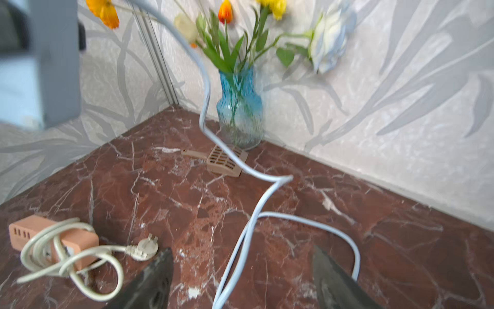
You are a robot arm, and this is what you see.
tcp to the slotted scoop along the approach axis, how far Looks like 31.9 cm.
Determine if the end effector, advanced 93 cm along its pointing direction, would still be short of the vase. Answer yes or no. No.
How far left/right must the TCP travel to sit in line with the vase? 0.9 cm to the left.
